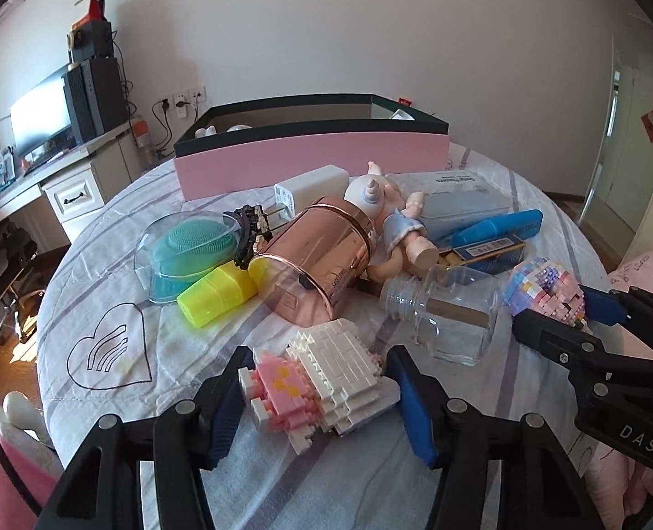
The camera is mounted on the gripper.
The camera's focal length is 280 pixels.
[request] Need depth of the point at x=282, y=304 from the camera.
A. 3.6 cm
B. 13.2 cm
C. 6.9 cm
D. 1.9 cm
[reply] B
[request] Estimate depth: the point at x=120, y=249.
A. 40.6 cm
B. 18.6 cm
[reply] B
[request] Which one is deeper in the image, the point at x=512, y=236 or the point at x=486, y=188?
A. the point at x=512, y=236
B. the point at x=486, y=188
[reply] B
